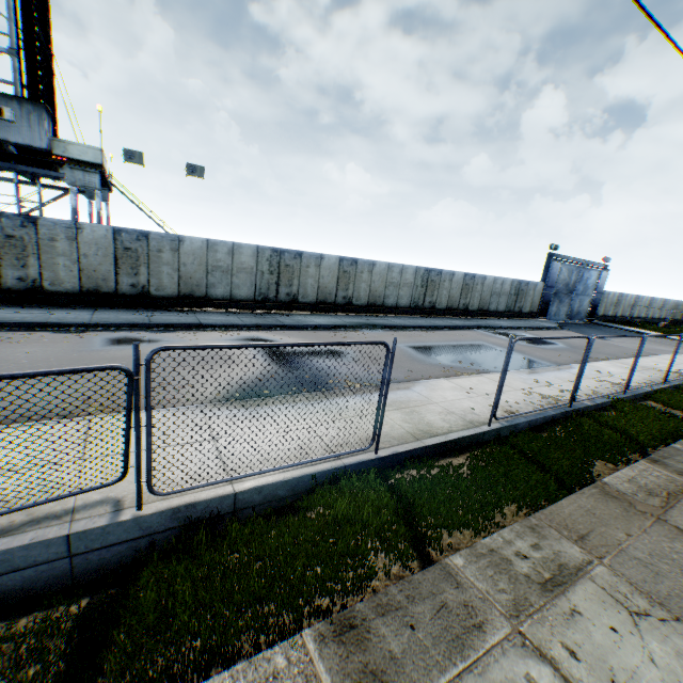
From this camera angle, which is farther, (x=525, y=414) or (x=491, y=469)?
(x=525, y=414)

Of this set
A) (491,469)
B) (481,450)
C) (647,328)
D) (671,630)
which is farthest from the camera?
(647,328)

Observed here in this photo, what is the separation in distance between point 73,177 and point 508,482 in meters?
22.1

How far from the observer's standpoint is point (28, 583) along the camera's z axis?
382cm

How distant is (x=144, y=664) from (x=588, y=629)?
4328 mm

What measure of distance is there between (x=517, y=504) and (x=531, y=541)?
0.84 meters

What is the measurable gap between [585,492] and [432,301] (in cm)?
1979

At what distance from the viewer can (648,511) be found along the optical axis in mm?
5680

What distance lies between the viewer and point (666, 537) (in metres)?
5.12

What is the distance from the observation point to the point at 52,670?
2773 mm

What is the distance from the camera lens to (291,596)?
3.56 meters

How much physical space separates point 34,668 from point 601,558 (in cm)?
628

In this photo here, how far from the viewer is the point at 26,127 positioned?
14.6m

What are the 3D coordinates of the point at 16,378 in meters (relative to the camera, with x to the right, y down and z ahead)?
(-2.95, 0.33, 3.10)

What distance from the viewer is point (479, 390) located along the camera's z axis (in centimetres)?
1054

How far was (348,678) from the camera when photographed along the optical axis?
290 centimetres

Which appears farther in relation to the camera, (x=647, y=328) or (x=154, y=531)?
(x=647, y=328)

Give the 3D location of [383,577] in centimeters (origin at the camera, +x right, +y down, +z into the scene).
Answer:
(50, 281, 407)

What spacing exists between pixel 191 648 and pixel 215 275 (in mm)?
15654

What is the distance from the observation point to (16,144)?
1460 centimetres

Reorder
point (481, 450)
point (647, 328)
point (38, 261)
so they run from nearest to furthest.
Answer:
point (481, 450) → point (38, 261) → point (647, 328)

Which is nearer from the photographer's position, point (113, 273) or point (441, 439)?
point (441, 439)

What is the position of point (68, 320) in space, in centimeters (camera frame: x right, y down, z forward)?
(-968, -74, 1212)
